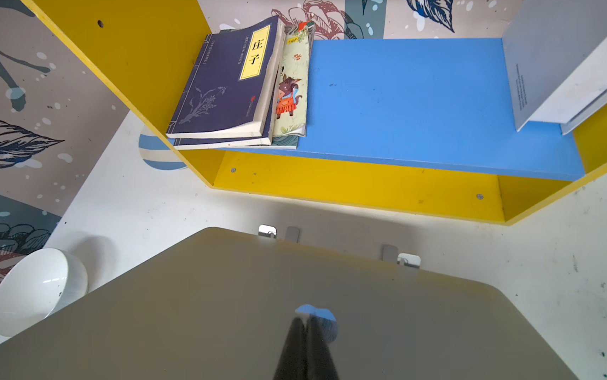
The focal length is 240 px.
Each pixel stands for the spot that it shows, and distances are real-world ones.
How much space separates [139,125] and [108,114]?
12.6cm

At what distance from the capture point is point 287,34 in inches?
15.19

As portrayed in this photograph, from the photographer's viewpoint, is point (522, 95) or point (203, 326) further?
point (522, 95)

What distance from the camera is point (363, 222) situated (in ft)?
1.30

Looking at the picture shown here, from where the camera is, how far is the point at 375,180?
1.354ft

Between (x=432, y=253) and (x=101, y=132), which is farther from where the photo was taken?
(x=101, y=132)

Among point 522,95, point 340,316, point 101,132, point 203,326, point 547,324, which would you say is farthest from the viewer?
point 101,132

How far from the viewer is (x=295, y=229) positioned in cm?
40.4

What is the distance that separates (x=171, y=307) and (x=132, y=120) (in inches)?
23.34

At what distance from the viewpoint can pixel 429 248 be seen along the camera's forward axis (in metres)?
0.36

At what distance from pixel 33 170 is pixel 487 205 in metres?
0.86

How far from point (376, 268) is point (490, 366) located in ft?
0.34

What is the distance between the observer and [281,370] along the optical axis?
0.219ft

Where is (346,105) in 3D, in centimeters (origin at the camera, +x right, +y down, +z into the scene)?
(5.7, -10.5, 31.8)

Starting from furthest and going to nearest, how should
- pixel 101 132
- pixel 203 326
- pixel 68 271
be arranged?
pixel 101 132
pixel 68 271
pixel 203 326

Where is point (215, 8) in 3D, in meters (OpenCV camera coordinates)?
(-0.209, -0.399, 0.571)

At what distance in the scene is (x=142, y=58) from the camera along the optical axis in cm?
28.5

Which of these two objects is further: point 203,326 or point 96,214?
point 96,214

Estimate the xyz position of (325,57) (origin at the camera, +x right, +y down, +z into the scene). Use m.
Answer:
(0.034, -0.185, 0.361)

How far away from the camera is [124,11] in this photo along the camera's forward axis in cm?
26.0

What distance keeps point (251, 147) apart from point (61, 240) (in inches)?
18.12

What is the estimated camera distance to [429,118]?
0.957 ft

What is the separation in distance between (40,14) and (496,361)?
16.10 inches
